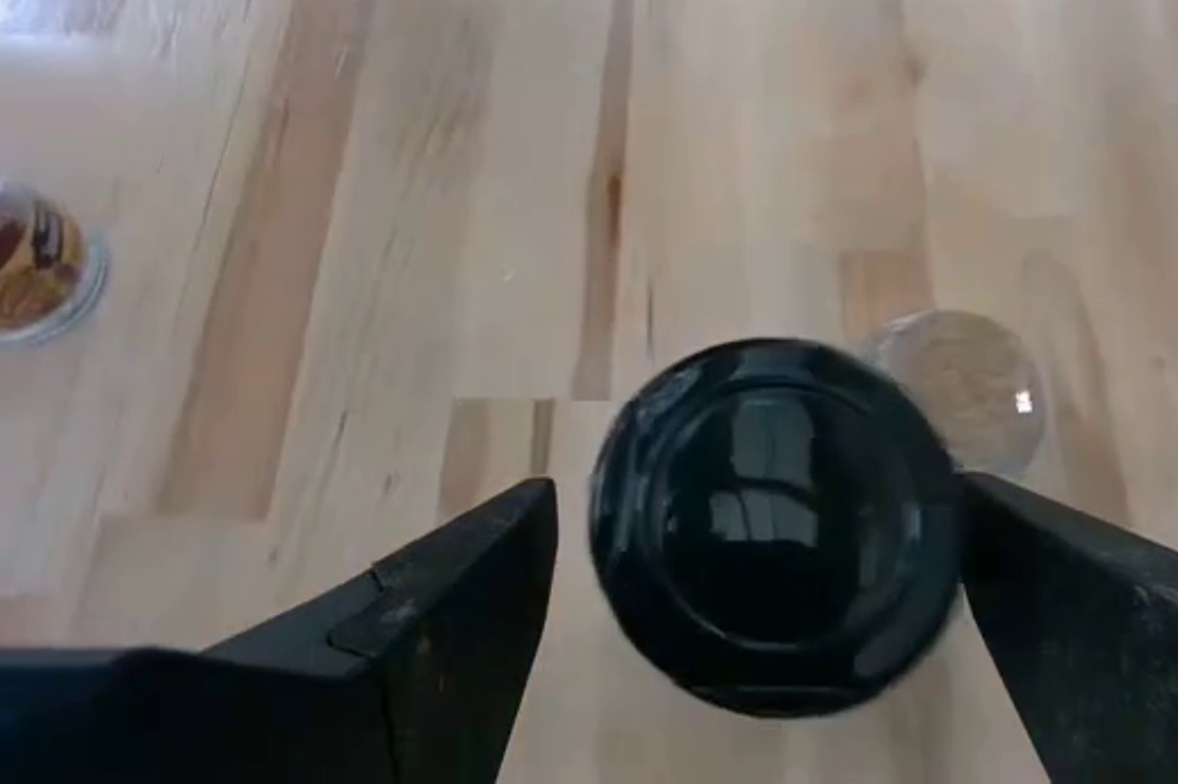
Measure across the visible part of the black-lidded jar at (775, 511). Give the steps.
Real size ~ 4.5 cm
Edges: (775, 340), (775, 716)
Size in the image = 716 - 340 = 376 px
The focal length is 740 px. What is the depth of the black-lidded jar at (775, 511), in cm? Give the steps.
Distance from the camera = focal length * real size / size in the image = 740 * 4.5 / 376 = 8.9 cm
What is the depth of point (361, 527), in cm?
19.0
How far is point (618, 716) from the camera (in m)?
0.175
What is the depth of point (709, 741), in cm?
17.3
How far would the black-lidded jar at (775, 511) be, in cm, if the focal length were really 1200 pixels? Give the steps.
Distance from the camera = focal length * real size / size in the image = 1200 * 4.5 / 376 = 14.4 cm
